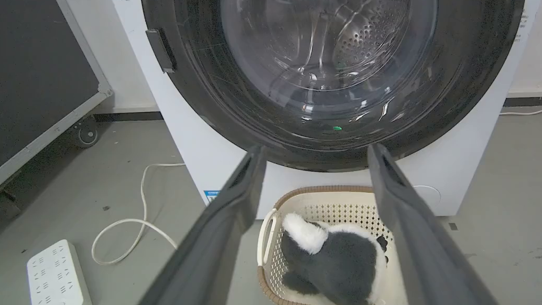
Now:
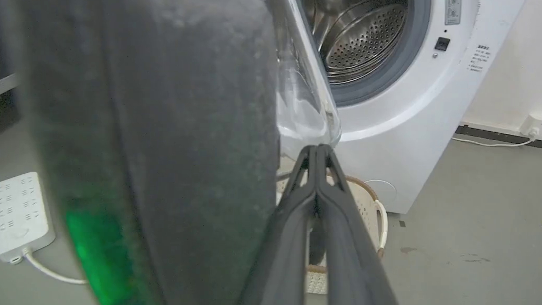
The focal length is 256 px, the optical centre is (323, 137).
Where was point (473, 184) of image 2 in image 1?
[525, 163]
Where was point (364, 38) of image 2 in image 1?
[367, 28]
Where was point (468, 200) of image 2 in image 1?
[523, 183]
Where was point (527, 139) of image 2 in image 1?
out of view
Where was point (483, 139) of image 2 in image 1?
[524, 108]
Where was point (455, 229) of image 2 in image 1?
[516, 221]
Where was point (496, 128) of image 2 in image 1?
[536, 92]
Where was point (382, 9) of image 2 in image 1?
out of view
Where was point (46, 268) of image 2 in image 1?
out of view
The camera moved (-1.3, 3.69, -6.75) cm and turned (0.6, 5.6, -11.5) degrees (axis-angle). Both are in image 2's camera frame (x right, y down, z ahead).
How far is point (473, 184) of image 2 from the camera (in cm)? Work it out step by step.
Match in image 1: (525, 163)
Lens distortion: small
Without the rotation = (525, 163) rotated by (-0.6, -5.6, 11.5) degrees = (479, 199)
Parallax in y = 199 - 184 = 15 px
Pixels from centre = 199 - 137 = 62 px
Depth = (focal length · move down - pixels from centre · move ahead) / parallax = (256 · 3.69 - 62 · (-6.75)) / 15 = (944.64 - (-418.5)) / 15 = 1363.14 / 15 = 90.9 cm
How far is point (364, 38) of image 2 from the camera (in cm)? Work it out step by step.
Match in image 1: (367, 28)
Lens distortion: small
Without the rotation = (367, 28) rotated by (-0.6, -5.6, 11.5) degrees = (362, 41)
Parallax in y = 41 - 38 = 3 px, too small to triangulate
Depth by eye ≈ 79.0 cm
